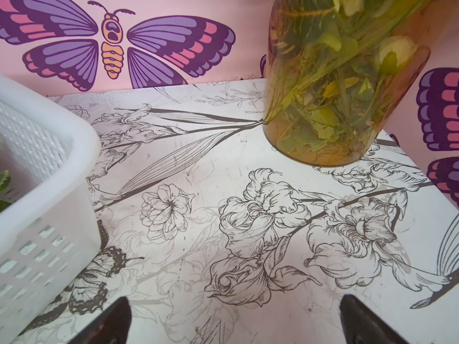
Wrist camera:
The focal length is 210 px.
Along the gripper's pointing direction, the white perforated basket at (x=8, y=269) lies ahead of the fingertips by 2.2 cm.
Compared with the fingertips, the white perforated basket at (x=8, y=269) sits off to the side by 12.4 cm to the left.
